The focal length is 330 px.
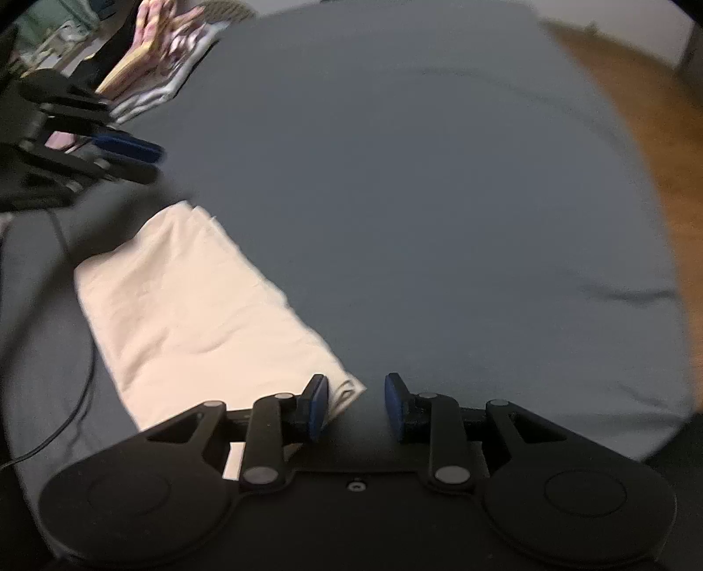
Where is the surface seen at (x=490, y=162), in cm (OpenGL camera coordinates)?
(8.4, 8.8, -17.5)

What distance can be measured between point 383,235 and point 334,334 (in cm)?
5.9

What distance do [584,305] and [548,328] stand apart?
2.7cm

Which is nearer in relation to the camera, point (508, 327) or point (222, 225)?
point (508, 327)

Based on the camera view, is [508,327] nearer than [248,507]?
No

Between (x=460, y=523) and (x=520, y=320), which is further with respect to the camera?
(x=520, y=320)

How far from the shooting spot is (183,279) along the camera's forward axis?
0.183 m

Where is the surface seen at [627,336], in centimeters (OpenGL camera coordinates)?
(14.7, -1.7, -12.8)

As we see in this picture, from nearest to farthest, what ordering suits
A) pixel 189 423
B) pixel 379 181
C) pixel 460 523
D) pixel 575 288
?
pixel 460 523, pixel 189 423, pixel 575 288, pixel 379 181

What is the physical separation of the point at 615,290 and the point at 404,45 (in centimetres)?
28.6

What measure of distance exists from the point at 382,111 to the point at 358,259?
0.124m

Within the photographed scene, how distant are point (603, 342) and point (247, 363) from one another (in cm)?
18.7

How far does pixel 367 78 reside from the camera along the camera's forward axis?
22.3 cm

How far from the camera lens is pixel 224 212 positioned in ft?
0.636

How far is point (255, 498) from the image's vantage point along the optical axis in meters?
0.048

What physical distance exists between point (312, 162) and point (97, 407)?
0.231 metres

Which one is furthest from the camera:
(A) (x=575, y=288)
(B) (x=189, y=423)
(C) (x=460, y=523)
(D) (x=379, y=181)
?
(D) (x=379, y=181)

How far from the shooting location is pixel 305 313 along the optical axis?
161 mm

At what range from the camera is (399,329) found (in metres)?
0.152

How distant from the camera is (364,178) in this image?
184 millimetres

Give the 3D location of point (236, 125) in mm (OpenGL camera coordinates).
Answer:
(-101, 150, -228)

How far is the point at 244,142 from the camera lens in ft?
0.711

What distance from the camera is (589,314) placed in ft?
0.448
